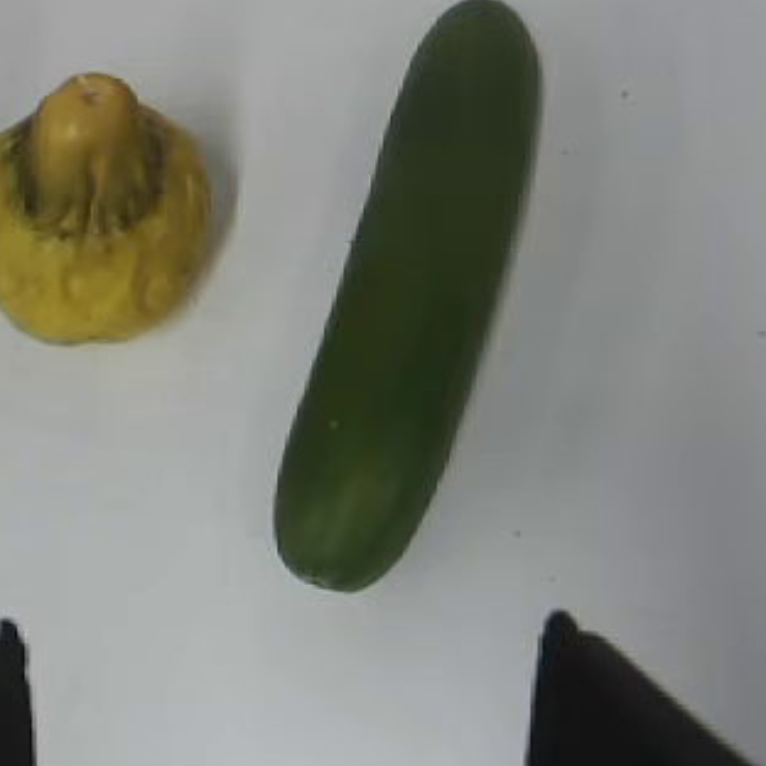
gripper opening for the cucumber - 43 mm
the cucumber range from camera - 319 mm
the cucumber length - 182 mm
